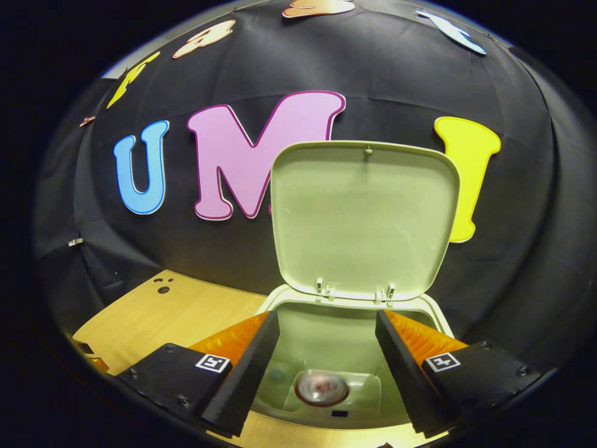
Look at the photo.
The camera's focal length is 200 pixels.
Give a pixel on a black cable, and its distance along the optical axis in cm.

This photo doesn't show any black cable.

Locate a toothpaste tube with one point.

There isn't a toothpaste tube in this view.

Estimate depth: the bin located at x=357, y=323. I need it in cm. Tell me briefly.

Roughly 25 cm.

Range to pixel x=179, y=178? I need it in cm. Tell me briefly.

Estimated at 44 cm.

